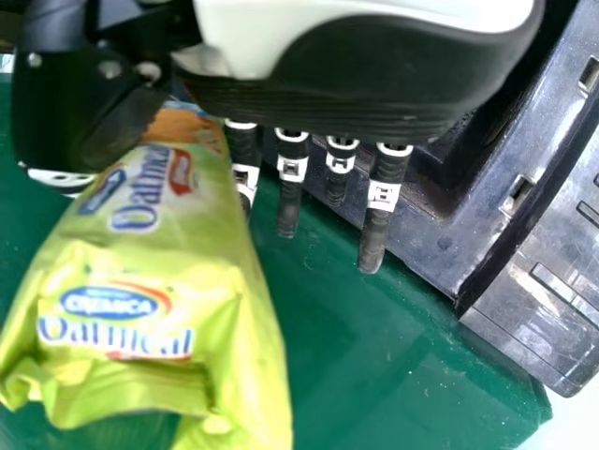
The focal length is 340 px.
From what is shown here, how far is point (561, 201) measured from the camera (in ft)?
0.515

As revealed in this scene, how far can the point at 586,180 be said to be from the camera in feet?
0.492
